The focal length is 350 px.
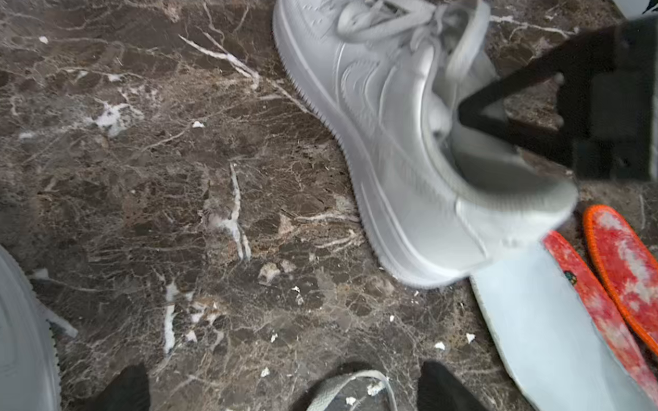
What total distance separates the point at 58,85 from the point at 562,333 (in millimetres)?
418

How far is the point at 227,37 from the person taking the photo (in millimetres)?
302

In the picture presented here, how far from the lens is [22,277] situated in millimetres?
177

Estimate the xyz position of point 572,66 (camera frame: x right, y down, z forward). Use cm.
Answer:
(12.1, -6.7, 19.3)

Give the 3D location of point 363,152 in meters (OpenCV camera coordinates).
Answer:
(0.023, -0.037, 0.258)

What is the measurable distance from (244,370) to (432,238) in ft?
0.464

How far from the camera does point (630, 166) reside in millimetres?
171

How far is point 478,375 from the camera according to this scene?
288 millimetres

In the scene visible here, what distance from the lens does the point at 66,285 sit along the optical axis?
19.8 cm

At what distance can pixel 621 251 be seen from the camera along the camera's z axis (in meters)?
0.377

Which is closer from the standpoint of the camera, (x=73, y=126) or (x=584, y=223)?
(x=73, y=126)

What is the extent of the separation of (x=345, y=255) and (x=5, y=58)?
292 millimetres

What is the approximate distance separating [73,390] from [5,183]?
13.1 centimetres

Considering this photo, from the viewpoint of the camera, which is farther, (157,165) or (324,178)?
(324,178)

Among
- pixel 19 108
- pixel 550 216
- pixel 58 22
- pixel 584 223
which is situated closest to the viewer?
pixel 550 216

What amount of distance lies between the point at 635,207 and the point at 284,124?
1.256 feet

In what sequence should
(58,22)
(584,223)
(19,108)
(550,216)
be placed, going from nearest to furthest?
(550,216)
(19,108)
(58,22)
(584,223)

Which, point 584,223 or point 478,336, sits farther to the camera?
point 584,223

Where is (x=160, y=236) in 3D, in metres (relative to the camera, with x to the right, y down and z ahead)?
(-0.116, 0.020, 0.229)

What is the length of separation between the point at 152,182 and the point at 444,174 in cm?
19.3

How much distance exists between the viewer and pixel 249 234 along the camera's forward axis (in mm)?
253

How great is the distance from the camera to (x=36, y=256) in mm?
196

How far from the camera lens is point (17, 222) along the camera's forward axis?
198 millimetres
